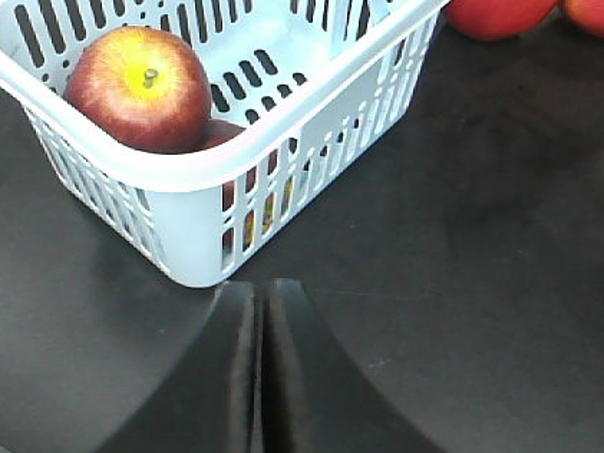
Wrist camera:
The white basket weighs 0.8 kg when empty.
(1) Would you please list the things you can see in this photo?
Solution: There is a white plastic basket with apples in it, some red round objects at the top right edge, and dark gripper fingers at the bottom.
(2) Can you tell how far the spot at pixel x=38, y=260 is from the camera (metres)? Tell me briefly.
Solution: Roughly 0.434 metres.
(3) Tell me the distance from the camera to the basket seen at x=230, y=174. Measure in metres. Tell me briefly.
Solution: 0.298 metres from the camera.
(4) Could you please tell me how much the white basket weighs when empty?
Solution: The white basket weighs 0.8 kg when empty.
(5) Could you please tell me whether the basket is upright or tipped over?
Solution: Upright
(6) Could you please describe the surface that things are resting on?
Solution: They are resting on a dark, nearly black, flat surface.
